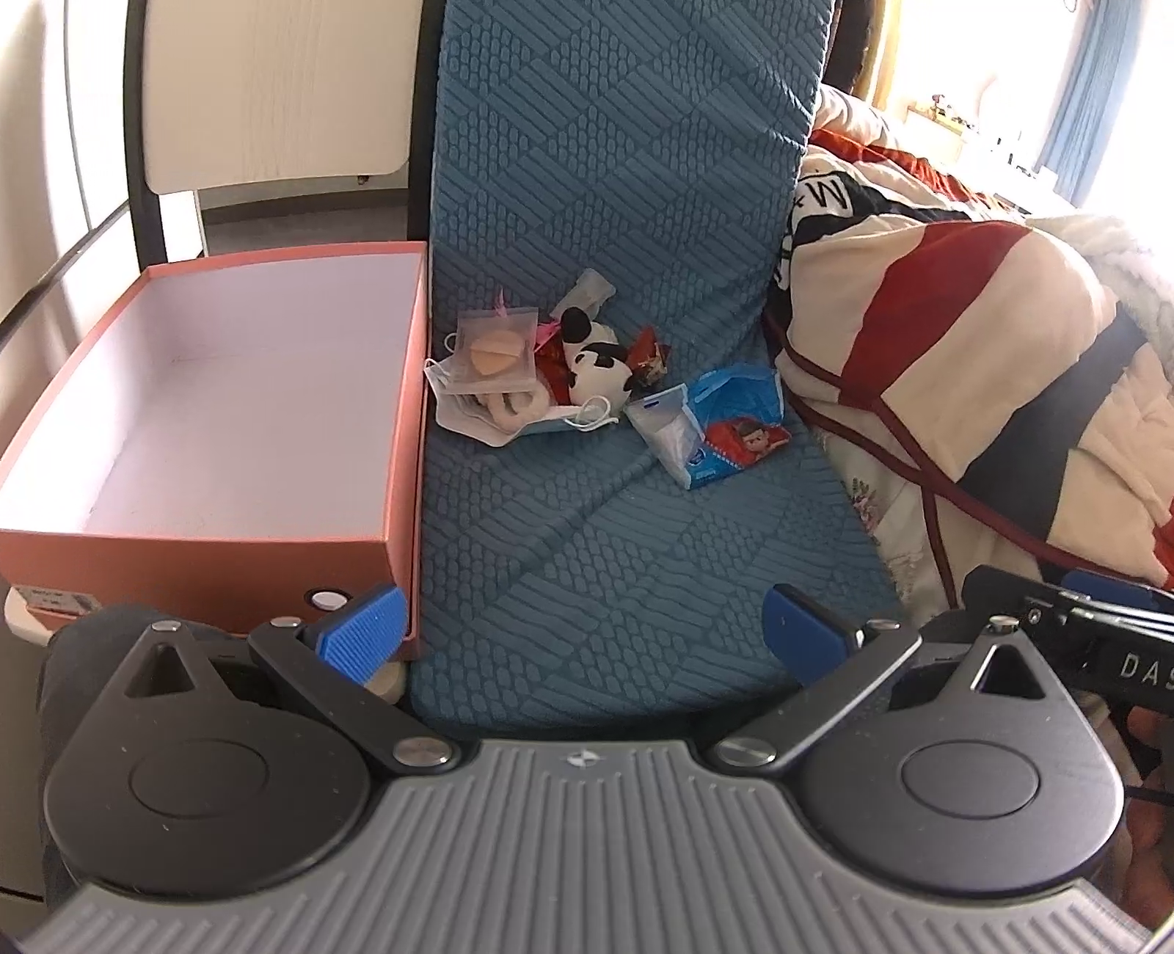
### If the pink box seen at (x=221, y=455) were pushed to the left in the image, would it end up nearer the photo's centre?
No.

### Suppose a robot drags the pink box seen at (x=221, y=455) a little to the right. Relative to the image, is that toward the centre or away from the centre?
Toward the centre.

